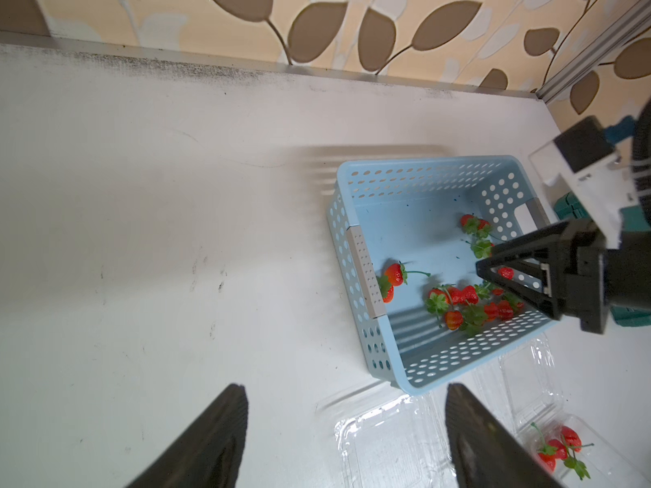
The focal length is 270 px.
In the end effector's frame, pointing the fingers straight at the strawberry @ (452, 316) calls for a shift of 0.13 meters to the right and 0.15 meters down.
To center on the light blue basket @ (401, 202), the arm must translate right.
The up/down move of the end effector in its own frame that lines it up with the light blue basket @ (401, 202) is 0.04 meters down.
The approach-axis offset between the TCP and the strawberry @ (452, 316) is 0.20 meters.
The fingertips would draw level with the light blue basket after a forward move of 0.31 meters.
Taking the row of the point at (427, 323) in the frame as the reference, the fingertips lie below it.
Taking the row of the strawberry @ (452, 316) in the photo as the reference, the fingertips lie below it.
